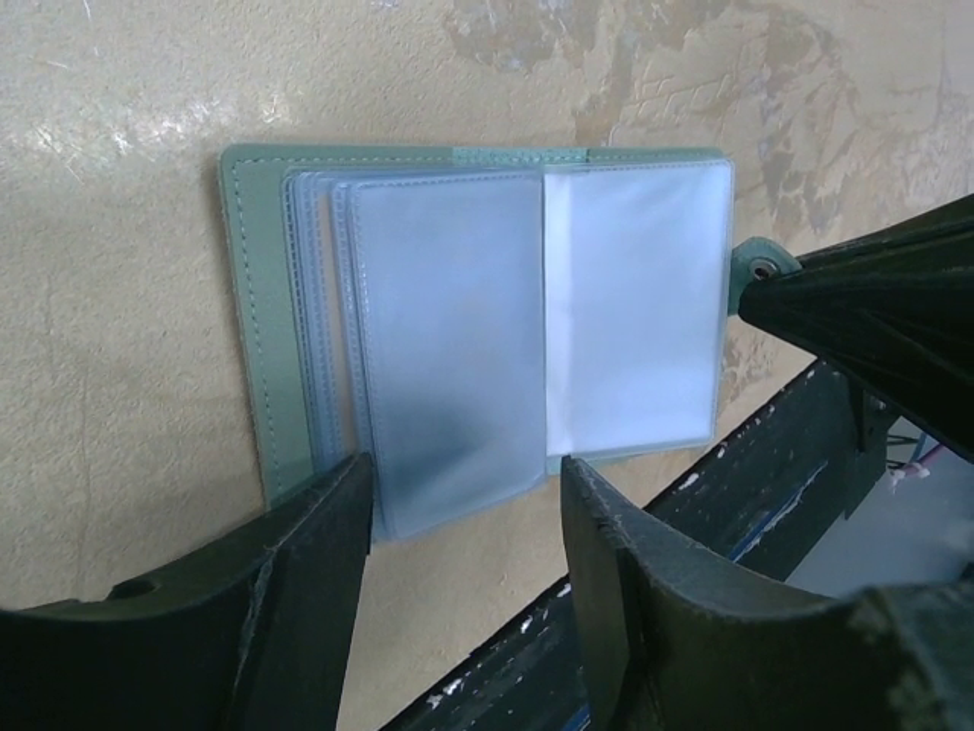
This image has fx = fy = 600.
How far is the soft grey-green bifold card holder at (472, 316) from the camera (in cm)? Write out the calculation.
Physical span ≈ 10.3 cm
Edge pixels: (473, 511), (477, 147)
Span in the image = √((477 - 473)² + (511 - 147)²) = 364 px
Depth = focal length × physical span / span in the image = 600 × 10.3 / 364 = 17.0 cm
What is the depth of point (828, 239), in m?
0.314
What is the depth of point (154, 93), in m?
0.116
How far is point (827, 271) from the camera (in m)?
0.164
